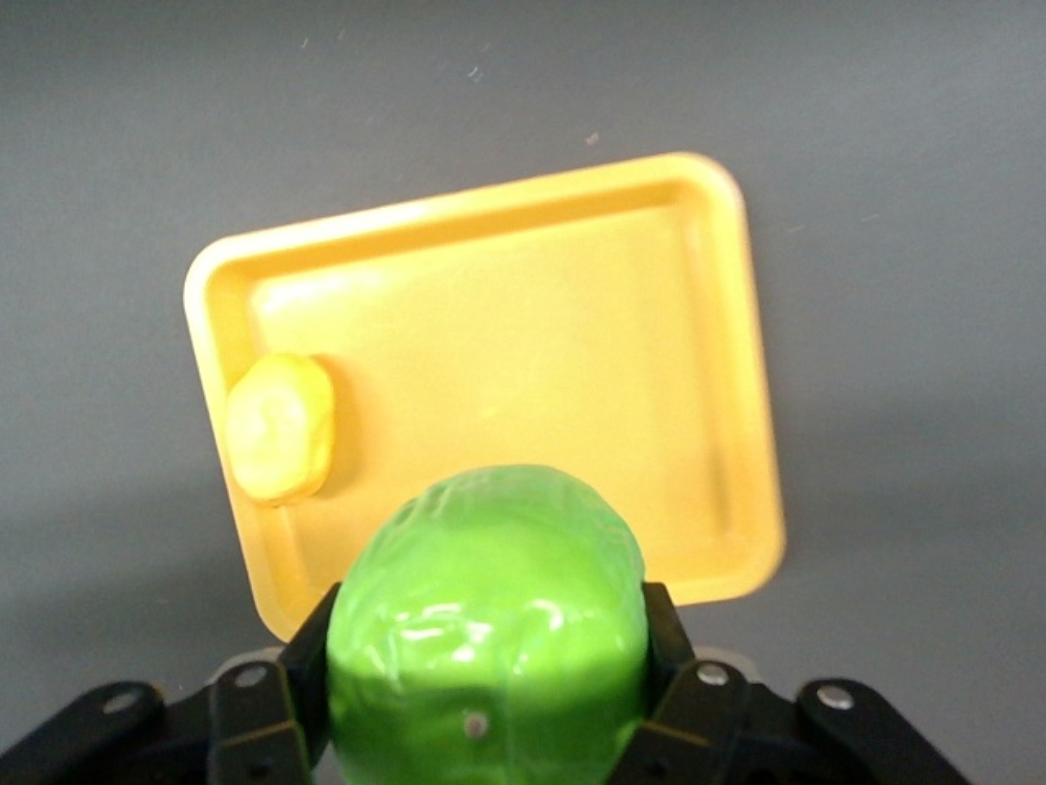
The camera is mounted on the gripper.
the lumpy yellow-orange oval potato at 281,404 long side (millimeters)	85
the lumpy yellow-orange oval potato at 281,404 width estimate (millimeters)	57
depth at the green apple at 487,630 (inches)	5
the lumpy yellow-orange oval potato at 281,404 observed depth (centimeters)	34
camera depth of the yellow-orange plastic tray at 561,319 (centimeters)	39
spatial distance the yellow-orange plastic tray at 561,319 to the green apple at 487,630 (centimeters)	28
